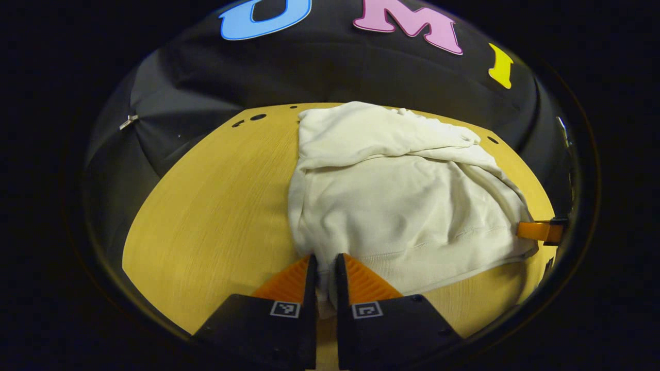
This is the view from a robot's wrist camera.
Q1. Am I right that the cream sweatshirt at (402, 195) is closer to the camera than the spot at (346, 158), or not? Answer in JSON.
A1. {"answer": true}

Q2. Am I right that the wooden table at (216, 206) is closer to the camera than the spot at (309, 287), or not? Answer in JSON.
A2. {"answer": false}

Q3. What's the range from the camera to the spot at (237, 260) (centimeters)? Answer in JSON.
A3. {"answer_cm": 13.8}

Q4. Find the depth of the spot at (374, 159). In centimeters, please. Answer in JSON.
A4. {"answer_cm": 23.5}

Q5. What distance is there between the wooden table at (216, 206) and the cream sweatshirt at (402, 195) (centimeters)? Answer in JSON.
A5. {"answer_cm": 24.5}

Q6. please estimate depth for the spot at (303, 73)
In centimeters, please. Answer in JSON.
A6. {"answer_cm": 38.6}

